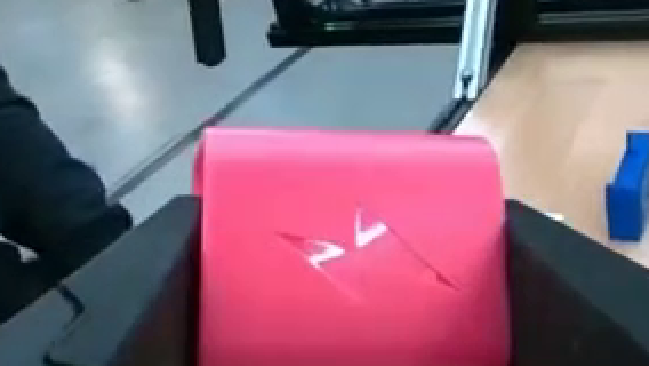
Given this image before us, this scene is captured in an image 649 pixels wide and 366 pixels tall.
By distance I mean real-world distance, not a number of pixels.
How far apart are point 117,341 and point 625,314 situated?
0.046 meters

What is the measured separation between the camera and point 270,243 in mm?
93

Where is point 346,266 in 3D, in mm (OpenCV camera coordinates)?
(2, 10, 93)

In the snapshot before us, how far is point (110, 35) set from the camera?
404.6 centimetres

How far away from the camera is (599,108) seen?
546mm

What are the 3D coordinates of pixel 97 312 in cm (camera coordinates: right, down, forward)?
(-2.1, 1.2, 6.9)

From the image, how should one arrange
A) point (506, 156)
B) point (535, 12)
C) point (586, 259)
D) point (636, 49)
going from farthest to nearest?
1. point (535, 12)
2. point (636, 49)
3. point (506, 156)
4. point (586, 259)

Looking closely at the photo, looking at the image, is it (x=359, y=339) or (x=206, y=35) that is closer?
(x=359, y=339)

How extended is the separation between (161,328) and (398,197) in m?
0.035

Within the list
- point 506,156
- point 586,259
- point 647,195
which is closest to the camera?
point 586,259

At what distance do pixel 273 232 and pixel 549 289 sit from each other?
3.3 centimetres

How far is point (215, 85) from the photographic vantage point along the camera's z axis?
3050 mm

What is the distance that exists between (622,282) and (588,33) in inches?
24.12

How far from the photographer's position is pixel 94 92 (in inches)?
131.62

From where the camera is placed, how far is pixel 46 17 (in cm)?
462.4

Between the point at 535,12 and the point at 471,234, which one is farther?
the point at 535,12

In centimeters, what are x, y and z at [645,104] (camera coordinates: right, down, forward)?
(22.6, -5.7, 53.7)

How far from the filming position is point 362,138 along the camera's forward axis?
0.101 m

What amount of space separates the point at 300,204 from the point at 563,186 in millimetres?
413

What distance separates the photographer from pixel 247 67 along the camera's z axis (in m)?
3.146

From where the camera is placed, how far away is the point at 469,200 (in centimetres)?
9.8

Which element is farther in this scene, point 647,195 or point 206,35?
point 206,35
